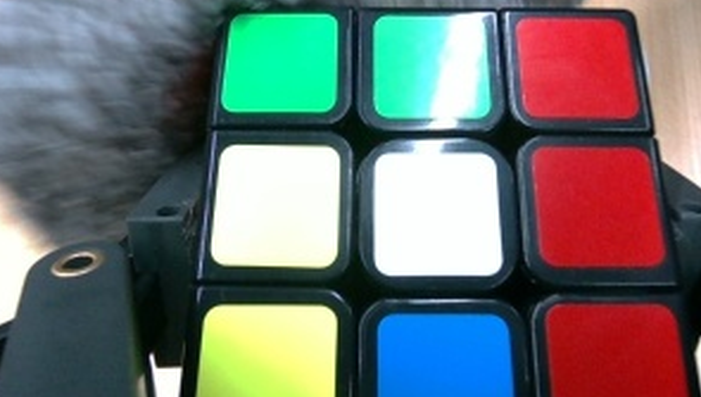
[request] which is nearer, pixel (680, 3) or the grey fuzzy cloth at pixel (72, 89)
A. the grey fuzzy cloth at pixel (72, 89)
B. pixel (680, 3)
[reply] A
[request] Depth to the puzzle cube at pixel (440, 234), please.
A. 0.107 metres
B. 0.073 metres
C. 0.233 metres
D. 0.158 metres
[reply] B
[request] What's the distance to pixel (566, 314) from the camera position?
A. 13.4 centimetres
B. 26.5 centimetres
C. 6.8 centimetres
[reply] C
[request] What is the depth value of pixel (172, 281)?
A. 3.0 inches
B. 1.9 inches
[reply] A
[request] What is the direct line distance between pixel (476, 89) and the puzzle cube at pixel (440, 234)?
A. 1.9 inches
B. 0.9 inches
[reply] B
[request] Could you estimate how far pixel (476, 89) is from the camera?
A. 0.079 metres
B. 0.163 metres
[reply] A
